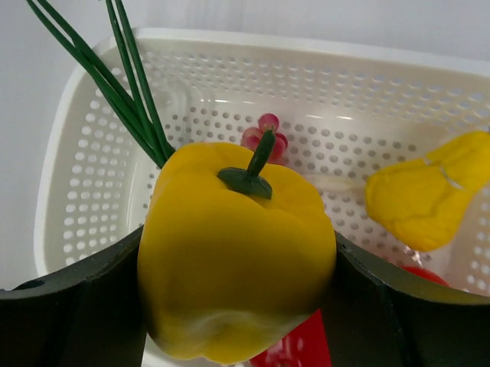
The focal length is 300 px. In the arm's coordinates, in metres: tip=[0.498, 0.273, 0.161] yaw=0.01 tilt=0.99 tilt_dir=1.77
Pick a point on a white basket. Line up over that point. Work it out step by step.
White basket: pixel (230, 39)
Going straight down, the gripper lands at: (237, 226)
Offset right in the image ~ -0.019 m
Offset up in the image ~ 0.125 m
Image right, in the arm's axes = (cos(yaw), sin(yaw)) = (cos(0.01), sin(0.01)) = (1.000, 0.010)
Image up, in the arm's axes = (-sin(yaw), cos(yaw)) = (-0.010, 1.000)
Move = offset right * image right + offset up * image up = -0.019 * (1.000, 0.010) + 0.125 * (-0.010, 1.000) = (-0.020, 0.125) m
Target = tip + move = (0.498, 0.273) + (-0.020, 0.125) = (0.478, 0.398) m
Distance to move = sqrt((-0.020)**2 + 0.125**2) = 0.127 m
Lined up to begin with (within 0.02 m)? 0.127 >= 0.02, so no
